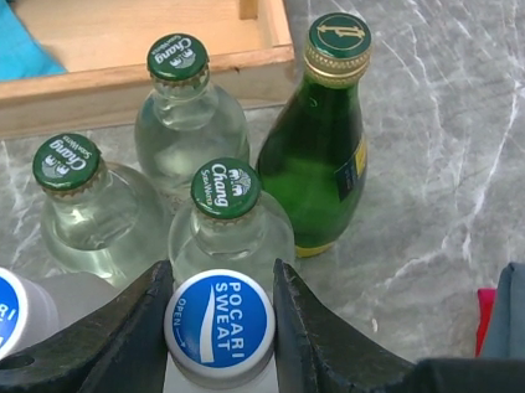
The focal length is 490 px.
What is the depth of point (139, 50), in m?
0.43
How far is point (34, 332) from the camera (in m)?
0.13
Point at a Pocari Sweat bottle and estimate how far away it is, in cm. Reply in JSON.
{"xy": [225, 298], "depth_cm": 13.0}
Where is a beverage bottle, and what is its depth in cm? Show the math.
Position in the image: (313, 155)
Opposite edges: (278, 116), (366, 151)
Apparent size = sqrt((366 - 278)^2 + (151 - 116)^2) = 95 px
True size ≈ 4.9 cm
Depth = focal length * true size / apparent size = 490 * 4.9 / 95 = 25.3 cm
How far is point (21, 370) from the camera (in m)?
0.07
